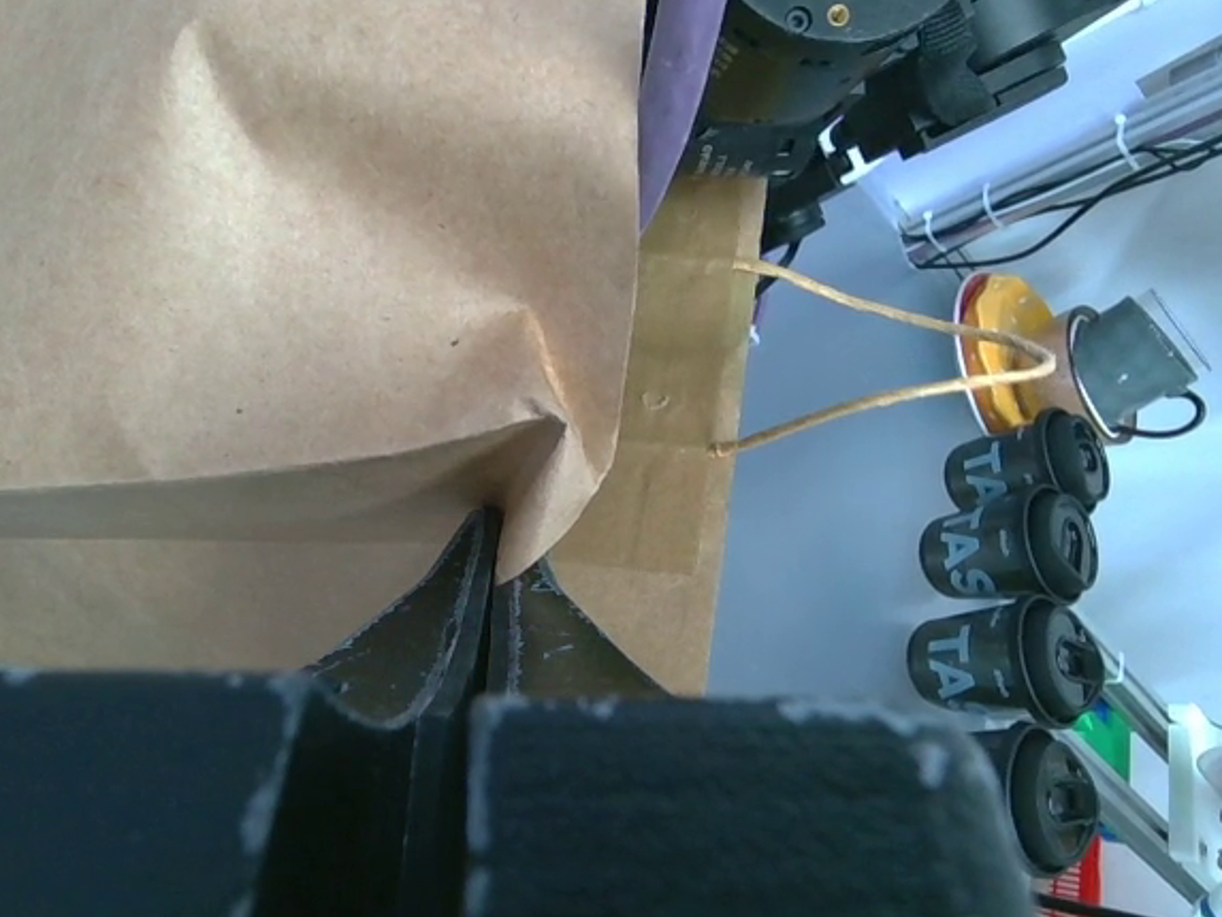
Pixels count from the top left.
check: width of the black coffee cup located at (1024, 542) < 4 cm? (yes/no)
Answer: no
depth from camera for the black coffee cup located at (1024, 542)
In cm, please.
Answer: ~59.3 cm
